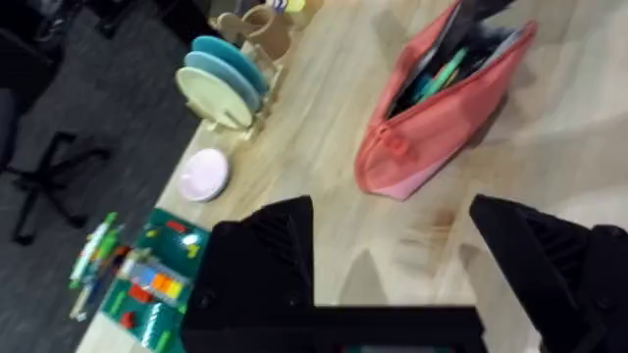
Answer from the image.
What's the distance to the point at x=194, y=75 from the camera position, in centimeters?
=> I'd estimate 45.2 cm.
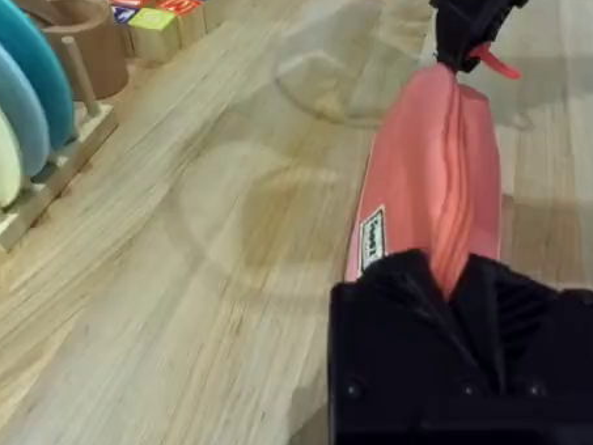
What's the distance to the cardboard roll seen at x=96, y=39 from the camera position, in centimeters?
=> I'd estimate 35.2 cm.
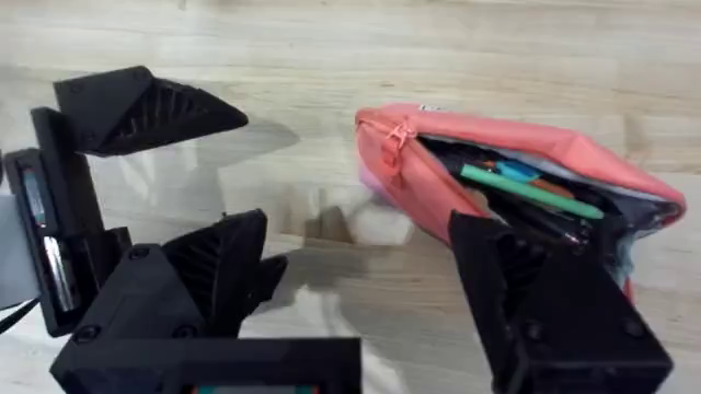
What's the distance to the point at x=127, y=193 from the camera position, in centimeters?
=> I'd estimate 39.7 cm.
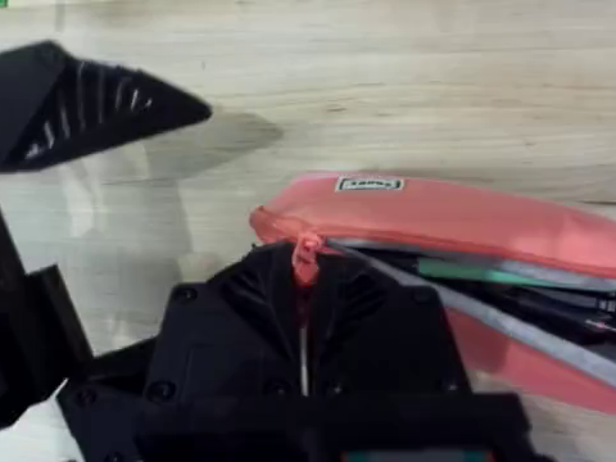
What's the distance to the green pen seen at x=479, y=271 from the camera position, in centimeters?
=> I'd estimate 20.2 cm.
